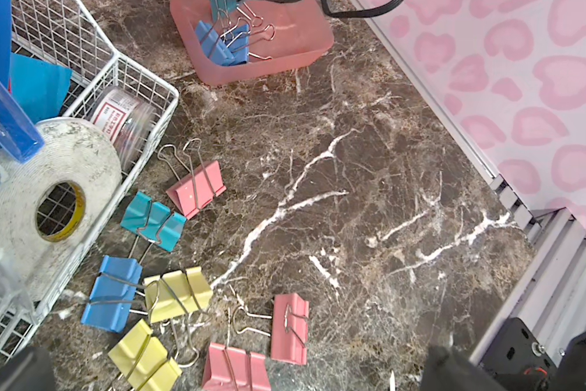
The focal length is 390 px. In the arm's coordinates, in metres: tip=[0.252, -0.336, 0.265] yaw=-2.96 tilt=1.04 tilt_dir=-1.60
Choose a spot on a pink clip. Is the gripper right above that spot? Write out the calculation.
Pink clip: pixel (228, 360)
Where the gripper would land: (127, 385)
Error right in the picture ≈ 0.076 m
Error up in the picture ≈ 0.016 m
Picture right, in the arm's axes = (cos(yaw), sin(yaw)) = (cos(-2.96), sin(-2.96)) = (-0.984, -0.181)
Picture up, in the arm's axes = (-sin(yaw), cos(yaw)) = (0.181, -0.984)
Move = error right × picture right + error up × picture up = 0.076 × (-0.984, -0.181) + 0.016 × (0.181, -0.984) = (-0.072, -0.029) m
Goal = tip + move = (0.252, -0.336) + (-0.072, -0.029) = (0.180, -0.365) m
Distance to move = √((-0.072)² + (-0.029)²) = 0.078 m
Lined up (within 0.02 m)? 0.078 ≥ 0.02, so no
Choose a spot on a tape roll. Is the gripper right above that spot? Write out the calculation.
Tape roll: pixel (77, 162)
Where the gripper would land: (127, 385)
Error right in the picture ≈ -0.062 m
Error up in the picture ≈ 0.129 m
Picture right, in the arm's axes = (cos(yaw), sin(yaw)) = (cos(-2.96), sin(-2.96)) = (-0.984, -0.181)
Picture up, in the arm's axes = (-sin(yaw), cos(yaw)) = (0.181, -0.984)
Move = error right × picture right + error up × picture up = -0.062 × (-0.984, -0.181) + 0.129 × (0.181, -0.984) = (0.084, -0.116) m
Goal = tip + move = (0.252, -0.336) + (0.084, -0.116) = (0.336, -0.452) m
Distance to move = √(0.084² + (-0.116)²) = 0.143 m
Lined up (within 0.02 m)? 0.143 ≥ 0.02, so no
